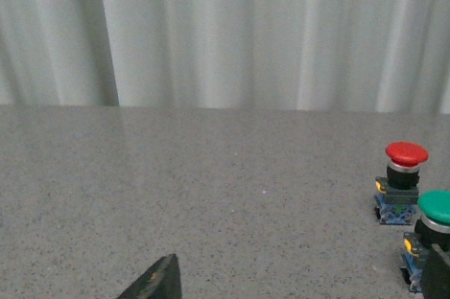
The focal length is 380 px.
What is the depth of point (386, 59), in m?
0.636
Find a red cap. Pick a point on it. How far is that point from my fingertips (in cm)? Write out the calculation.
Where the fingertips would meet: pixel (298, 252), depth ≈ 10.2 cm
Red cap: pixel (406, 153), depth ≈ 35.0 cm
Forward = object depth - fingertip depth = 35.0 - 10.2 = 24.8 cm
Right of the fingertips ≈ 12.4 cm
Down from the fingertips ≈ -4.5 cm
Total distance = √(forward² + right² + down²) = √(24.8² + 12.4² + (-4.5)²) = 28.1 cm
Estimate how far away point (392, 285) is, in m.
0.308
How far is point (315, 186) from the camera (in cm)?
44.5
